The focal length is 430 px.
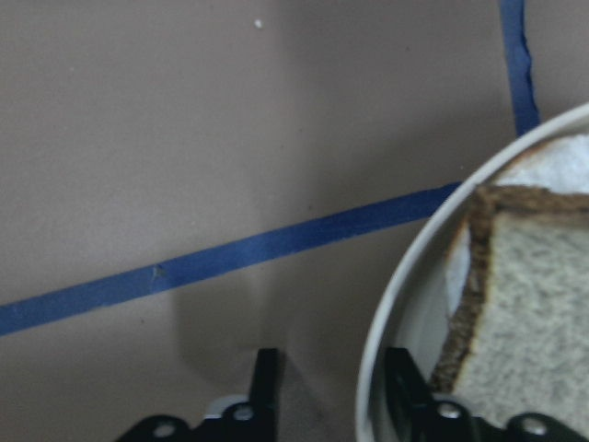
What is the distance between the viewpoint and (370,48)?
14.5 centimetres

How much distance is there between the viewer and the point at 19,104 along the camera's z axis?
0.437 ft

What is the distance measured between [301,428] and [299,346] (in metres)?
0.034

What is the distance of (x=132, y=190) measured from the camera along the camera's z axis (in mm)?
142

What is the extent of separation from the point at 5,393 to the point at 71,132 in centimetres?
9.4

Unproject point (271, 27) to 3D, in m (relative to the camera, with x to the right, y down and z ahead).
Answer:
(-0.008, -0.064, 0.139)

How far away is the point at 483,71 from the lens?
0.496ft

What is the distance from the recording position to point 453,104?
0.152 m

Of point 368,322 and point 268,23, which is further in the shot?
point 368,322

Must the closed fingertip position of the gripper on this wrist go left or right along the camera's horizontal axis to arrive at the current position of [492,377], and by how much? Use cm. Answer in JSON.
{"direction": "right", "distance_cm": 4.6}

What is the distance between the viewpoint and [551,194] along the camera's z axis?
0.115m

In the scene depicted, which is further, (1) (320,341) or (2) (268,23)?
(1) (320,341)

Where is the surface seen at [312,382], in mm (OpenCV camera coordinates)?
(6, 61, 163)

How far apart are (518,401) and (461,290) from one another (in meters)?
0.037

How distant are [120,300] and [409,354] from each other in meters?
0.102

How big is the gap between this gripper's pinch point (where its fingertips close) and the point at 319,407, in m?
0.016

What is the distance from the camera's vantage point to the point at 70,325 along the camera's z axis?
147 mm

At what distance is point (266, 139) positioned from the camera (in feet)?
0.476

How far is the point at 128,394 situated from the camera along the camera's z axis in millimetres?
154

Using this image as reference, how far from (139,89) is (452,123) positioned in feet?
0.353

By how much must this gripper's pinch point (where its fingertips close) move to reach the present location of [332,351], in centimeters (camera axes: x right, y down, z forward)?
(0.1, -0.9, 0.2)

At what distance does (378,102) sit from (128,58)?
83 millimetres

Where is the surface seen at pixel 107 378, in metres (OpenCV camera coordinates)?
(-0.068, 0.055, 0.152)

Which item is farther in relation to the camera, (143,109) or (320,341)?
(320,341)
